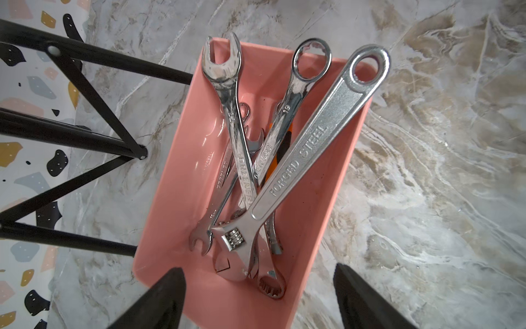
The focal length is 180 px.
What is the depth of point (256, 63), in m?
0.183
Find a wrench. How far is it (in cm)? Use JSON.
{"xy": [349, 93], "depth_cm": 13.0}
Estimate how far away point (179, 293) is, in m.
0.088
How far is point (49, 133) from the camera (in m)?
0.182
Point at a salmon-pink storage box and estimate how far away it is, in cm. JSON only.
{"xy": [225, 304], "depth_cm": 17.2}
